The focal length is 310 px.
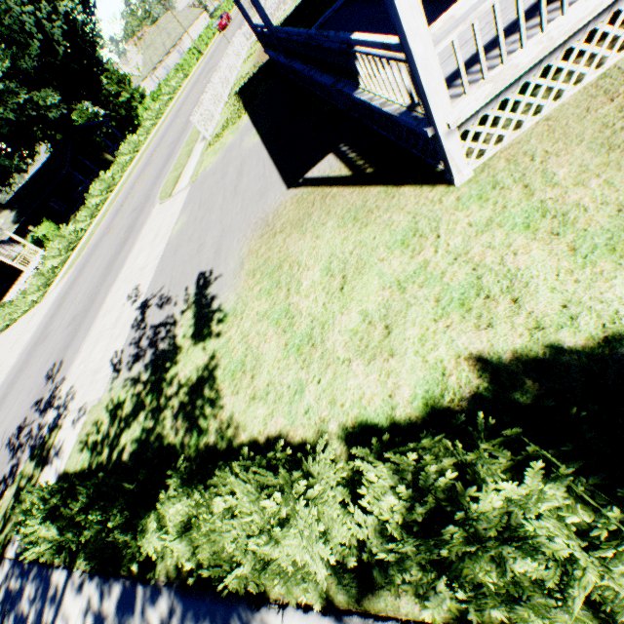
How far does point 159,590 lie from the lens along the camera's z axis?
4199 millimetres

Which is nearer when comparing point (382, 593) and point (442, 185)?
point (382, 593)

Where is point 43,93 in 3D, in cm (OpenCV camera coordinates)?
(-2203, -1796, 2559)

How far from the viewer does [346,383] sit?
4238mm

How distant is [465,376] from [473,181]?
3.08 m

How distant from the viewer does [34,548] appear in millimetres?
5477

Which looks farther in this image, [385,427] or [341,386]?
[341,386]

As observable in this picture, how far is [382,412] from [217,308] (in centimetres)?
482

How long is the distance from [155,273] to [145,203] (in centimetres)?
962

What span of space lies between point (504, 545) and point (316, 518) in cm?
168

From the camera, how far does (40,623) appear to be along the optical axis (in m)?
5.23

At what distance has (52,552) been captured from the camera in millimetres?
5582

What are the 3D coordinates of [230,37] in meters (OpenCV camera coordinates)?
(-10.15, -34.23, 38.91)

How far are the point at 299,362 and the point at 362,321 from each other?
1184 mm

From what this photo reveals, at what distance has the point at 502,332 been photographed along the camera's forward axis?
11.2 ft

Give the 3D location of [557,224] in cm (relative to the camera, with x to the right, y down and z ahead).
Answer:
(288, -103, 367)

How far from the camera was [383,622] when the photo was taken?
2.71 metres

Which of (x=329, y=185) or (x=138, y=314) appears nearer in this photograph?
(x=329, y=185)

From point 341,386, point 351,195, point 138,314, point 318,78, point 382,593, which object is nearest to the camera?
point 382,593

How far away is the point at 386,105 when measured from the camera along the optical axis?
17.4 feet

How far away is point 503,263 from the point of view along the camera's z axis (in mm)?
3807

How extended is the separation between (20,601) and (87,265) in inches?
682

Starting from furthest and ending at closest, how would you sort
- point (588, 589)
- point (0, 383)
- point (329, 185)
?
point (0, 383)
point (329, 185)
point (588, 589)
